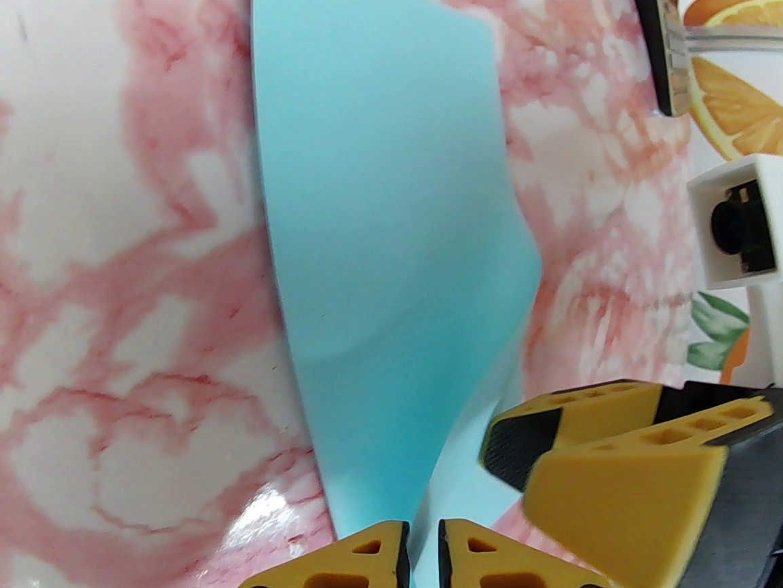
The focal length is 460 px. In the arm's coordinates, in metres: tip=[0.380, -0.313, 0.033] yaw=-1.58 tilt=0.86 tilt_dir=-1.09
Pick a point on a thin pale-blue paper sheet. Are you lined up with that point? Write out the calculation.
Thin pale-blue paper sheet: pixel (405, 254)
Going straight down, the gripper lands at: (324, 484)
Offset right in the picture ≈ 0.027 m
Offset up in the picture ≈ 0.057 m
Picture right, in the arm's axes = (cos(yaw), sin(yaw)) = (cos(-1.58), sin(-1.58)) = (-0.009, -1.000)
Picture up, in the arm's axes = (-sin(yaw), cos(yaw)) = (1.000, -0.009)
Move = offset right × picture right + offset up × picture up = 0.027 × (-0.009, -1.000) + 0.057 × (1.000, -0.009) = (0.057, -0.028) m
New position = tip + move = (0.380, -0.313) + (0.057, -0.028) = (0.437, -0.341) m
Length of the move = √(0.057² + (-0.028)²) = 0.064 m
Lined up (within 0.02 m)? 0.064 ≥ 0.02, so no
